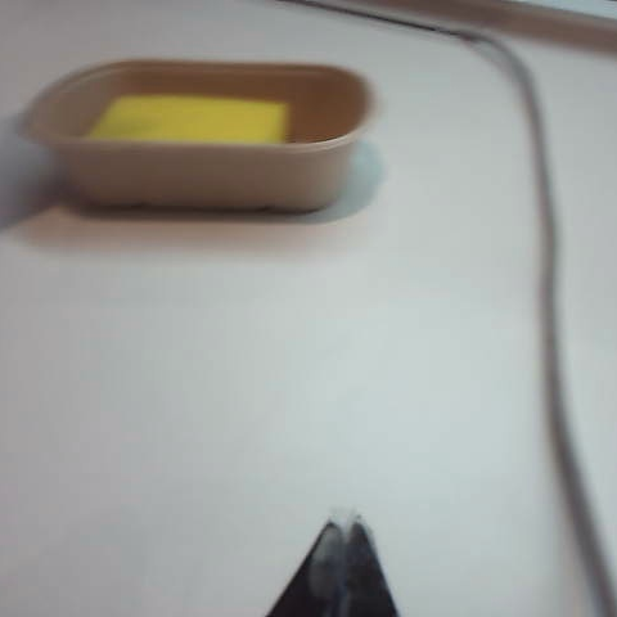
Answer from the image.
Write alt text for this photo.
A robot gripper's view of a tan tray with a yellow item inside, on a white table beside a cable.
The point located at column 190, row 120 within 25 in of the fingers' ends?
yes
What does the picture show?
A light brown tray holding a flat-topped yellow object sits on a white surface, with a grey cable running down the right side and a dark gripper tip at the bottom.
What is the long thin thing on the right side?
It is a grey cable.
